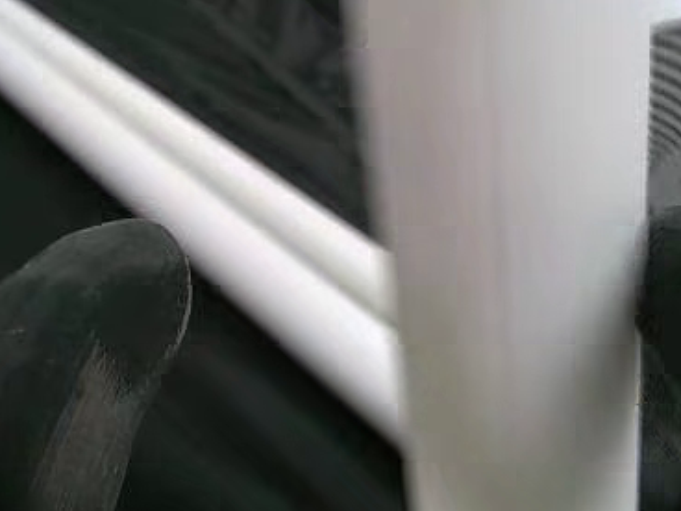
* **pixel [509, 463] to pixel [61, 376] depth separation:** 26 millimeters.
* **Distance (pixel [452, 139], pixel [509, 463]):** 40 millimeters.
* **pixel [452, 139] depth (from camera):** 80 millimeters.
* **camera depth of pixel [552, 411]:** 90 millimeters.
